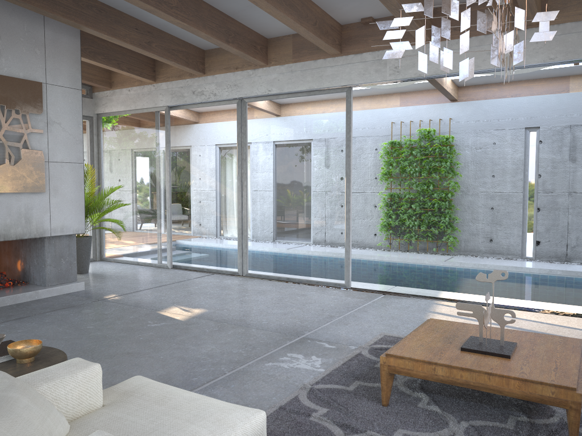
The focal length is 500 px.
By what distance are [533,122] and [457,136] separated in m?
1.40

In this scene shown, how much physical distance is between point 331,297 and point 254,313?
3.92 ft

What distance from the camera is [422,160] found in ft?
34.3

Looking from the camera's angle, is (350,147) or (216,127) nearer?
(350,147)

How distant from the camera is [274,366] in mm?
3943

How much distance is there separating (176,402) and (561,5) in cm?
539

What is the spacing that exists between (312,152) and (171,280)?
9.24 feet

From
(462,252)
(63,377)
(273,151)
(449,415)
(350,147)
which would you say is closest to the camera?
(63,377)

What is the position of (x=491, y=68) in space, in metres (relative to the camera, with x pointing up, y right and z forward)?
(1.69, 2.26, 5.69)

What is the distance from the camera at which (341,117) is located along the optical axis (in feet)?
22.5

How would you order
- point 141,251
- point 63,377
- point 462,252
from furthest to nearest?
point 462,252
point 141,251
point 63,377

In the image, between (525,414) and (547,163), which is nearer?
(525,414)

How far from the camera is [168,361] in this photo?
13.3 feet

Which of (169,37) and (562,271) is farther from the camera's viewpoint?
(562,271)

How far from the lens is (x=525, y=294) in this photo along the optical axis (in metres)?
6.81

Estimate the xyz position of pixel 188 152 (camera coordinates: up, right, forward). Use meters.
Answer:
(1.08, -1.70, 8.33)

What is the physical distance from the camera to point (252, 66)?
736cm

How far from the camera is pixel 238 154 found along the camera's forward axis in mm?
7777

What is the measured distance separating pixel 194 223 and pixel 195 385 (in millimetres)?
4977

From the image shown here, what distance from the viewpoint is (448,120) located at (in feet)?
33.3

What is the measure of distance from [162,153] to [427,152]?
5197 millimetres

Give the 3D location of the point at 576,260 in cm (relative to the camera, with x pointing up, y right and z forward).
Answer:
(-76, 515, 909)

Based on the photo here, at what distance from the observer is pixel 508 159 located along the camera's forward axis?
31.5 feet
